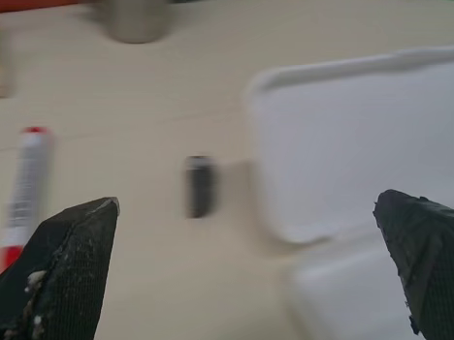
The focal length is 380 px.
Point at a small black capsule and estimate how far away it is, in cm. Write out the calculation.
Position in the image: (200, 184)
Endpoints: (201, 155), (201, 217)
Apparent size = 217 - 155 = 62 px
Actual size ≈ 3.7 cm
Depth = focal length × actual size / apparent size = 380 × 3.7 / 62 = 22.7 cm
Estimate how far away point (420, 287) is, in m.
0.082
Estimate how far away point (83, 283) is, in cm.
7.5
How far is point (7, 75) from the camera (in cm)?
33.1
